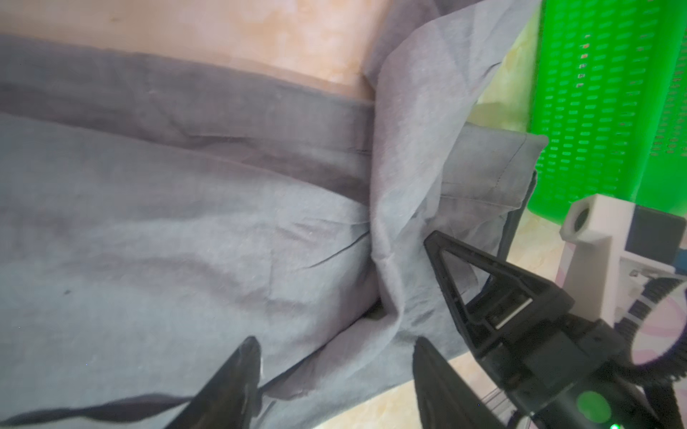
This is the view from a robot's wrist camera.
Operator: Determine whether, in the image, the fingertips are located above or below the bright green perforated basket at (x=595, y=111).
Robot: below
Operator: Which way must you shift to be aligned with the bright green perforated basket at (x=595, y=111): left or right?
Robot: right
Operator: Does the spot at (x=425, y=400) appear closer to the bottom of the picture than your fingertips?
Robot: yes
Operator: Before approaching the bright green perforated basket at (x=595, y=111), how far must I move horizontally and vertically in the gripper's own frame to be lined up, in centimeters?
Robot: right by 23 centimeters / up by 7 centimeters
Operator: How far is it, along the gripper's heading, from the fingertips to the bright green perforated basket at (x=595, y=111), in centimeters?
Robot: 16 centimeters
